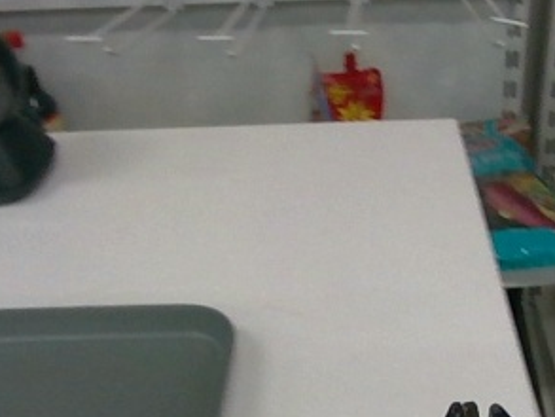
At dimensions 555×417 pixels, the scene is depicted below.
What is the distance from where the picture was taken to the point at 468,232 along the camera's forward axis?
1.718 feet

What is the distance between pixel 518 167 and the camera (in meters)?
1.00

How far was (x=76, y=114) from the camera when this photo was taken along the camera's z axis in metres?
1.19

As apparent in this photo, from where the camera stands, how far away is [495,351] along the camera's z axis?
414 millimetres

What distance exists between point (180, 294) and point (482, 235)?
20.7 centimetres

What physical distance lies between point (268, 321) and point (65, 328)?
116 mm

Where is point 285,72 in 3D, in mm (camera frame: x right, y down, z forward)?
(15, -197, 1137)

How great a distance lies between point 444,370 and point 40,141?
15.34 inches

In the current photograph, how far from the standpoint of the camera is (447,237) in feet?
1.70

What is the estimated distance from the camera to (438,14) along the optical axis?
42.45 inches

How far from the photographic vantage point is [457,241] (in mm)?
513

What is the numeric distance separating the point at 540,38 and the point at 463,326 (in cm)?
78.1

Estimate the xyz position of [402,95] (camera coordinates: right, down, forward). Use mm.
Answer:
(190, -170, 1141)

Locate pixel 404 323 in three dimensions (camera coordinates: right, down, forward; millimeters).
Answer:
(76, 69, 444)

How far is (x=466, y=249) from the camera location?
50.5 centimetres

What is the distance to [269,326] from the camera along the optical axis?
453mm

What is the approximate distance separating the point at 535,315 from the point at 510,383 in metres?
0.94

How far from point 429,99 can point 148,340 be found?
0.80 meters
